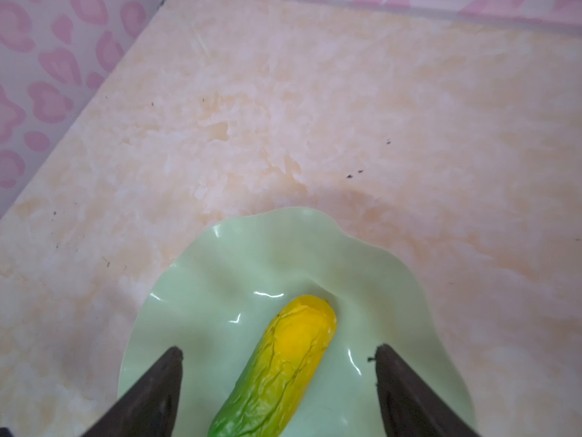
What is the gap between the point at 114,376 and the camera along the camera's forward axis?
0.796 ft

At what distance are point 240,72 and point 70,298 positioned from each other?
0.344 metres

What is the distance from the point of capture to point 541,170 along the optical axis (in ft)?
0.739

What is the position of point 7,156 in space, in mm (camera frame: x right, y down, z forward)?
(-482, -98, 393)

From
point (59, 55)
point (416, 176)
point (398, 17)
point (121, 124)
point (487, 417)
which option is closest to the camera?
point (487, 417)

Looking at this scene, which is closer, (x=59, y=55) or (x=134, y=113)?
(x=134, y=113)

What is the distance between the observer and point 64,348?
0.263 meters

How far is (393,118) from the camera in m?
0.269

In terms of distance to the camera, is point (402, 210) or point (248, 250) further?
point (402, 210)

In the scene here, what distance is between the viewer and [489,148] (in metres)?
0.240

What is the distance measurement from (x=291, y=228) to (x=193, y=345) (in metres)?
0.128

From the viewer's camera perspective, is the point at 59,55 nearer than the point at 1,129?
No

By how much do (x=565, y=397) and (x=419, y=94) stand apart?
0.259 m

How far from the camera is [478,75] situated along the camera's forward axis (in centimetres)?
26.5

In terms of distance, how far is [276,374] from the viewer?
0.558 feet

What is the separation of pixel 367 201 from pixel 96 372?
0.323 metres

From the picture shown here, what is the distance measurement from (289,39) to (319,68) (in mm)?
71

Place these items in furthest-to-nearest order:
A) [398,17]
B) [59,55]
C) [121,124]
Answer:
[59,55]
[121,124]
[398,17]

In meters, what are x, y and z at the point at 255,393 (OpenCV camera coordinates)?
(-0.024, 0.110, 0.166)

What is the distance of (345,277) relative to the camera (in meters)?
0.192

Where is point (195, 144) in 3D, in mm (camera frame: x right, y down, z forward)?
(-124, -89, 316)

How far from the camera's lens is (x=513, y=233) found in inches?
8.44

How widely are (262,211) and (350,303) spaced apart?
0.403ft
